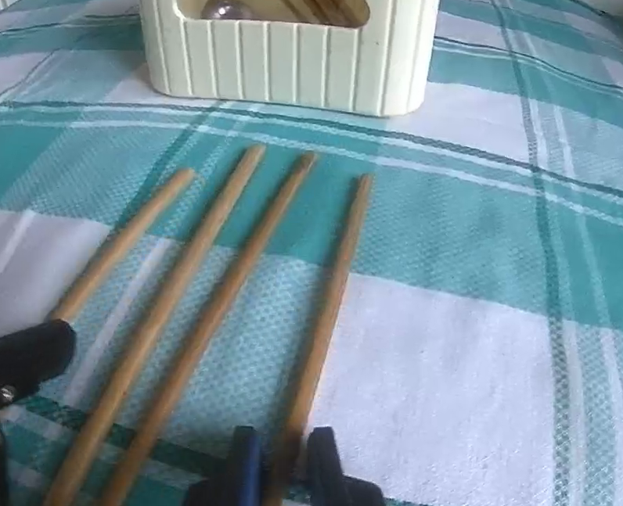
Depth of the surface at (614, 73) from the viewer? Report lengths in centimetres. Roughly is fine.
35cm

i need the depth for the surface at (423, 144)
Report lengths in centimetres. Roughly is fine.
23cm

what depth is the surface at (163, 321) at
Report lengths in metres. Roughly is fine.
0.15m

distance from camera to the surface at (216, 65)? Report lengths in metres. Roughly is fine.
0.24m

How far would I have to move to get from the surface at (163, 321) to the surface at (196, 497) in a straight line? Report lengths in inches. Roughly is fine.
3in

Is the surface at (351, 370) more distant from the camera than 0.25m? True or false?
False

